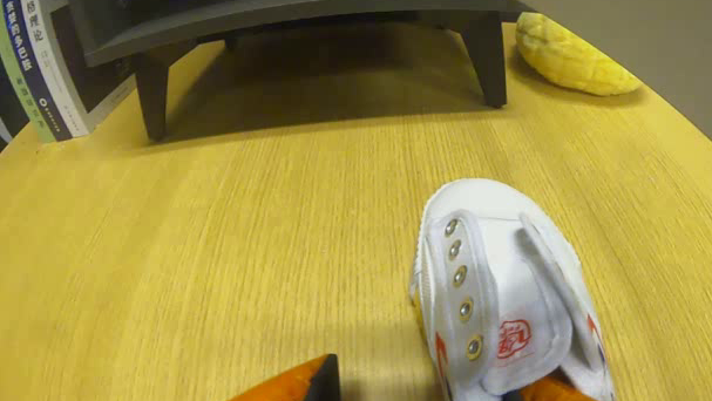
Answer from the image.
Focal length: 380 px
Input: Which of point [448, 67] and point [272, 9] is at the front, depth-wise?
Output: point [272, 9]
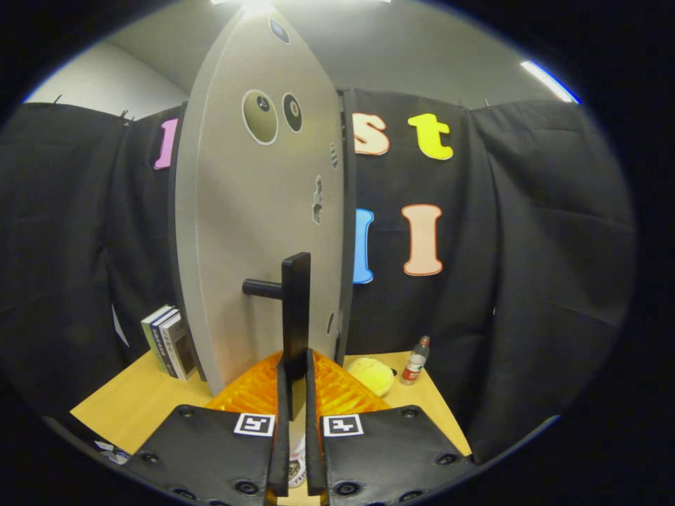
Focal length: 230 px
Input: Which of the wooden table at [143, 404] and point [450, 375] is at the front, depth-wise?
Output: wooden table at [143, 404]
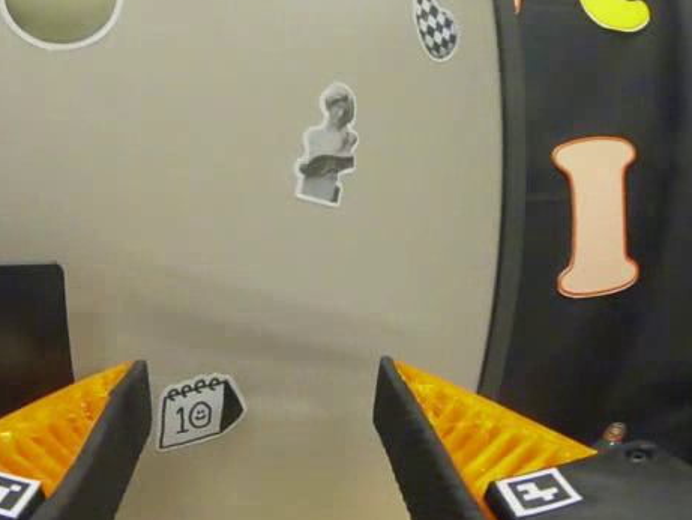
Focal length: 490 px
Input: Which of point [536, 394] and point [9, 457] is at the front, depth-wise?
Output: point [9, 457]
